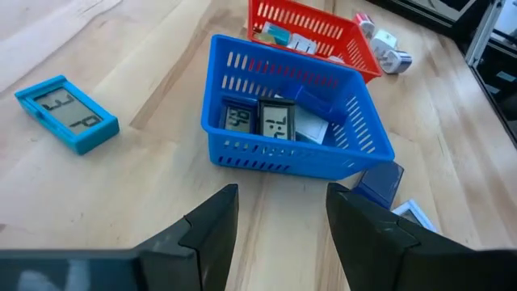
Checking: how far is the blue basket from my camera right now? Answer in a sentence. The camera sees the blue basket at a depth of 25.7 centimetres.
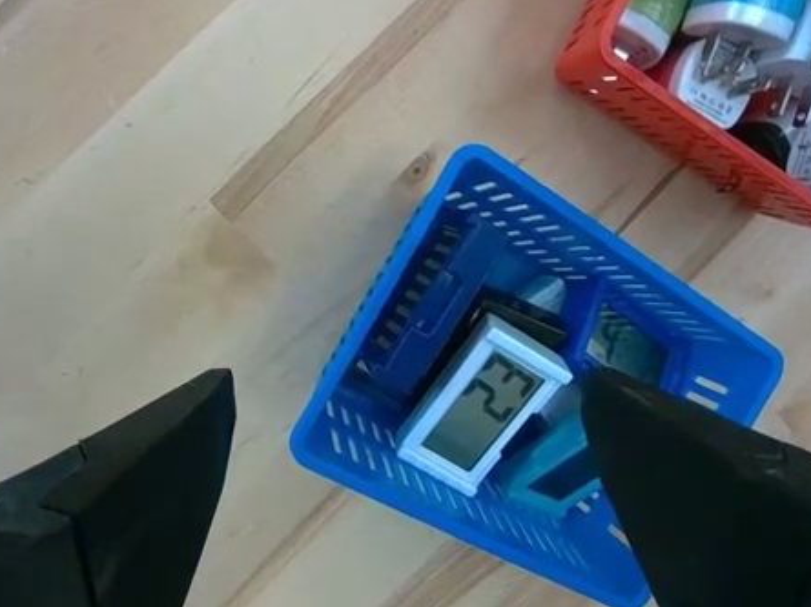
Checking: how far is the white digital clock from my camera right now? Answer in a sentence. The camera sees the white digital clock at a depth of 21.1 centimetres.
